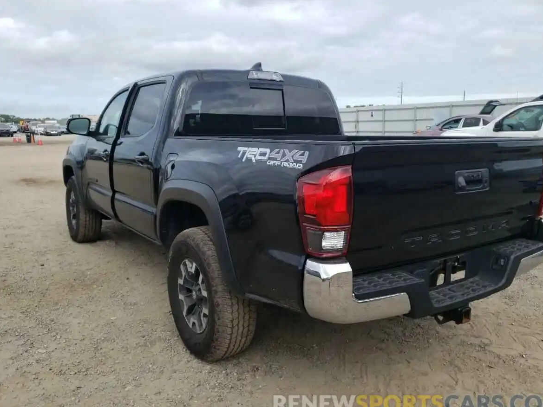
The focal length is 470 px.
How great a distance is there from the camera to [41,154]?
76.6ft

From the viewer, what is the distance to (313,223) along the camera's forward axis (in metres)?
2.23

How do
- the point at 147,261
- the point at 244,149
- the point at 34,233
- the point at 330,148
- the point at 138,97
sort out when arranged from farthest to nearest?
the point at 34,233 → the point at 147,261 → the point at 138,97 → the point at 244,149 → the point at 330,148

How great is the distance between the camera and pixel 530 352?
10.3 ft

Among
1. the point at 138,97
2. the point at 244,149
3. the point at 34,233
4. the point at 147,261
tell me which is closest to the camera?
the point at 244,149

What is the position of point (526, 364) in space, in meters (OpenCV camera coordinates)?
(1.67, 1.05, 3.01)

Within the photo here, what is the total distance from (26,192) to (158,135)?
8.04 metres

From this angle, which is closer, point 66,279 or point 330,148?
point 330,148

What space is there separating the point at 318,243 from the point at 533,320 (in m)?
2.41

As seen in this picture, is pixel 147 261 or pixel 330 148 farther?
pixel 147 261

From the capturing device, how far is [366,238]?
236 centimetres

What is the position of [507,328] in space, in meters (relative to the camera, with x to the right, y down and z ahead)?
(1.80, 0.95, 3.51)

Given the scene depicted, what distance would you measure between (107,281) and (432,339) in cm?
303

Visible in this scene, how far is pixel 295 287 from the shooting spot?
92.0 inches

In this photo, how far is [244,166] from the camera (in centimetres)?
265

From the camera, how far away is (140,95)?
4.37 metres

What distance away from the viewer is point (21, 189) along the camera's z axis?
428 inches

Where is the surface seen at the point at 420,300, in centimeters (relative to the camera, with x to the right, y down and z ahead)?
(78, 50, 242)

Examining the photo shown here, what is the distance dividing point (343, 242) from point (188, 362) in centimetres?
150

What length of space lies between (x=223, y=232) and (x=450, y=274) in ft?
4.54

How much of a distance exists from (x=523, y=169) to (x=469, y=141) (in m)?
0.61

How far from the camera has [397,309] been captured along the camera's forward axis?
7.73ft
